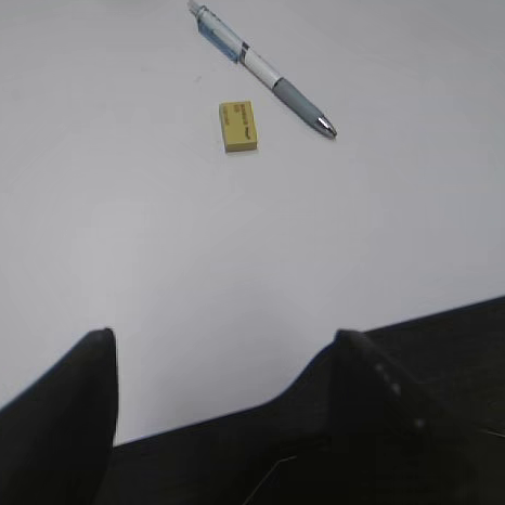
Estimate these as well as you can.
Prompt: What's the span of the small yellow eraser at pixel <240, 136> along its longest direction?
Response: 1.3 in

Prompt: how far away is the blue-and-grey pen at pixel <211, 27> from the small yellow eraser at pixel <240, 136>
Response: 3.6 in

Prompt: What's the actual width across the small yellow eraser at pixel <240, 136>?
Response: 0.8 in

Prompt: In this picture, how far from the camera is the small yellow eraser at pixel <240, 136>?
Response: 13.8 in

